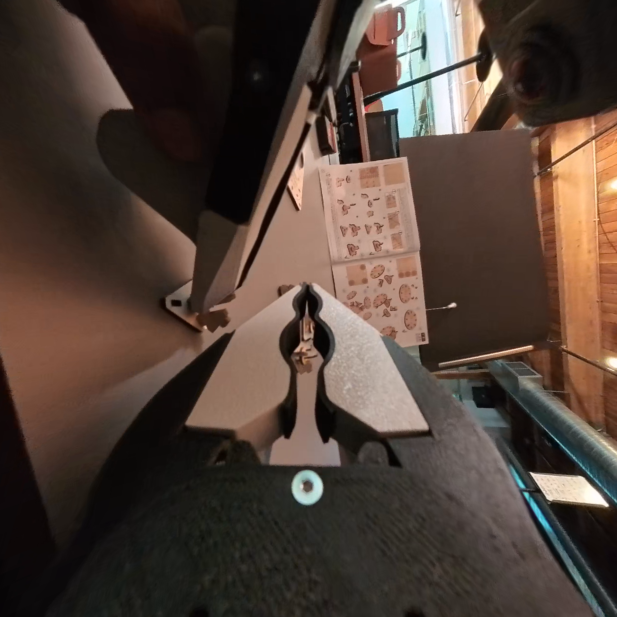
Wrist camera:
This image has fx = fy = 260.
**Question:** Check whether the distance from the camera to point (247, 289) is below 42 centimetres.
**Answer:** yes

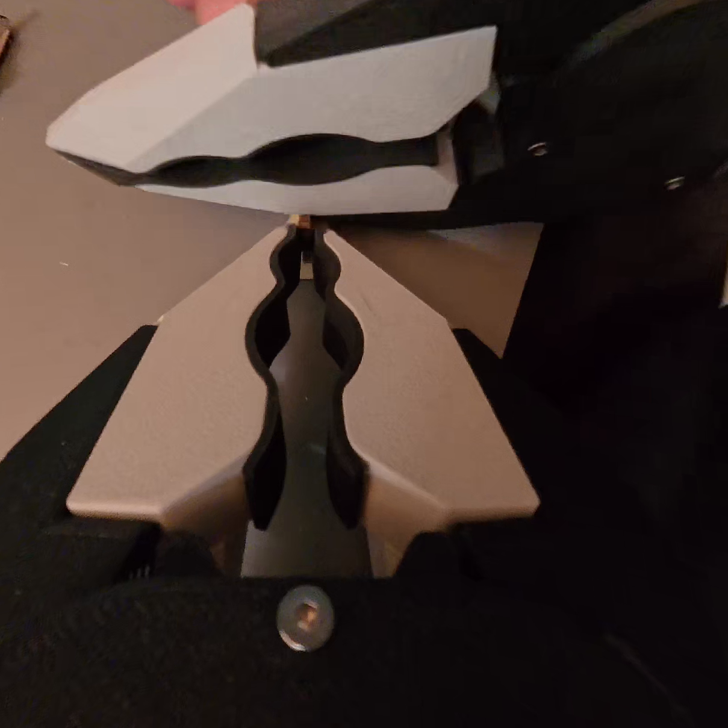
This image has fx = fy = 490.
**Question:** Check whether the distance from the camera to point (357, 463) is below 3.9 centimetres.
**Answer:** no

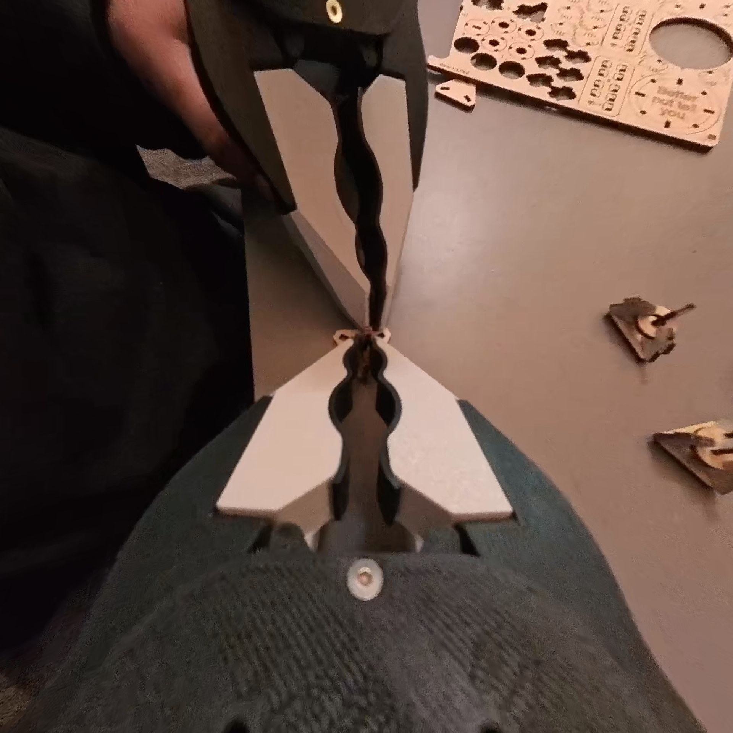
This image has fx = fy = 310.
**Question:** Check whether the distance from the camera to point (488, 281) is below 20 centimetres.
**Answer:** yes

